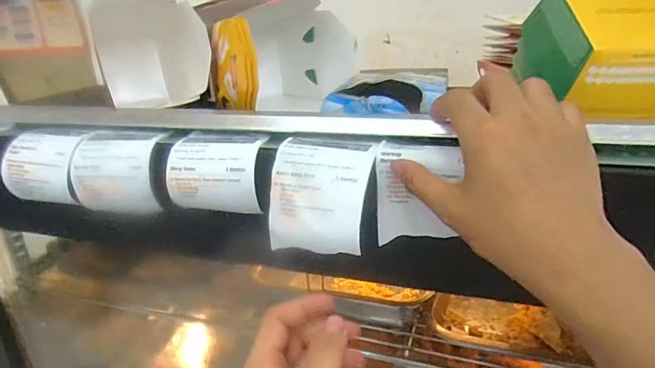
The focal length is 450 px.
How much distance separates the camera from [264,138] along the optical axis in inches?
15.30

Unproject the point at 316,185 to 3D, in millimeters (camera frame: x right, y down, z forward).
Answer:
(-8, 1, 341)

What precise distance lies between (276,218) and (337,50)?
23.5 centimetres

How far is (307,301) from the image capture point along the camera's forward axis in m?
0.314

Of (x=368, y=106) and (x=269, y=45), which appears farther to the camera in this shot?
(x=269, y=45)

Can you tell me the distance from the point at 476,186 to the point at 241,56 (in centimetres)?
26.4

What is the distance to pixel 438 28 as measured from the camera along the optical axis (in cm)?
77.4

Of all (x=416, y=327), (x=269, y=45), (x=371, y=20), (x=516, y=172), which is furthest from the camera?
(x=371, y=20)

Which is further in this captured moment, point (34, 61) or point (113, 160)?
point (34, 61)

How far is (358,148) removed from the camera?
13.86 inches

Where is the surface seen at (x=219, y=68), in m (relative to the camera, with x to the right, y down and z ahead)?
(-0.114, -0.122, 0.481)

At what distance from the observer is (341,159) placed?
1.130 feet

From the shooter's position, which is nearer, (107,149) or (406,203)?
(406,203)

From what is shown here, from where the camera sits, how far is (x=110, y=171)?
1.322 ft

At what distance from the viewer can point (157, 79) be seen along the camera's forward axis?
0.595 m

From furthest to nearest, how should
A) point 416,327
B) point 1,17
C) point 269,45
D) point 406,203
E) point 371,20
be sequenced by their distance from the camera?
point 1,17, point 371,20, point 269,45, point 416,327, point 406,203

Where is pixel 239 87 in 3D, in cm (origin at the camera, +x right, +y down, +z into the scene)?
(-8.7, -9.6, 45.2)

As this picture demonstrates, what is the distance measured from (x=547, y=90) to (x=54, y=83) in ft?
3.682

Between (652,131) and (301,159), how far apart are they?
0.804 ft

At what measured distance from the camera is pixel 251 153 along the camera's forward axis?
14.56 inches

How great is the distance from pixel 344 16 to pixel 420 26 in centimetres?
13.5

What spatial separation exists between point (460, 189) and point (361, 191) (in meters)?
0.074

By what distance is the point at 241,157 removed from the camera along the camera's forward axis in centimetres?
36.9
